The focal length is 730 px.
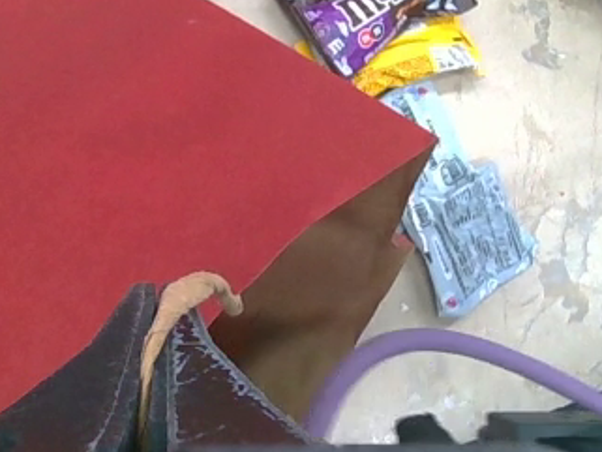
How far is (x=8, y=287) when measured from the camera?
0.216 metres

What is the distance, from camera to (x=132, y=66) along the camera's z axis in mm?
262

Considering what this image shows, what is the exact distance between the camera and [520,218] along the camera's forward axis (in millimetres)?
552

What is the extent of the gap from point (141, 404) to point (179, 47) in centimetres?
20.1

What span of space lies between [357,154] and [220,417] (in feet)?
0.533

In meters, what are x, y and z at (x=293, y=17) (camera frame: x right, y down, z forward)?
(-0.005, -0.136, 0.471)

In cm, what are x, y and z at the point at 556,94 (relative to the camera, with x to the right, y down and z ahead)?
(19.1, -10.0, 57.6)

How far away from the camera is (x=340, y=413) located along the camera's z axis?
0.477 metres

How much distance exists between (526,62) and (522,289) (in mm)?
170

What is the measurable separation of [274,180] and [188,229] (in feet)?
0.103

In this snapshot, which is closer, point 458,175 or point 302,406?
point 302,406

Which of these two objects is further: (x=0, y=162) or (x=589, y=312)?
(x=589, y=312)

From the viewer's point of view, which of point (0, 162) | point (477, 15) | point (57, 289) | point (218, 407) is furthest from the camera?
point (477, 15)

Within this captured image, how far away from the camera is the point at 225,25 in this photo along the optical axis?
0.272 m

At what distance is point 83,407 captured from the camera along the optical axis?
0.082 meters

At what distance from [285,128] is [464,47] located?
319 mm

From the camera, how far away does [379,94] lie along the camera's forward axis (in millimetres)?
509

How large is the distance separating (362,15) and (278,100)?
0.239m

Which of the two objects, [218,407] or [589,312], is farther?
[589,312]

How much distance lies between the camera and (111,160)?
0.781 ft

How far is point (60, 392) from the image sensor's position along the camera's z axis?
8.7 cm

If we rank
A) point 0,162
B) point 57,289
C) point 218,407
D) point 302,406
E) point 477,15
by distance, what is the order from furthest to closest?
point 477,15 > point 302,406 > point 0,162 > point 57,289 > point 218,407

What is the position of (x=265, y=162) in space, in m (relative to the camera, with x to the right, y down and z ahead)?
(-0.012, -0.021, 0.234)
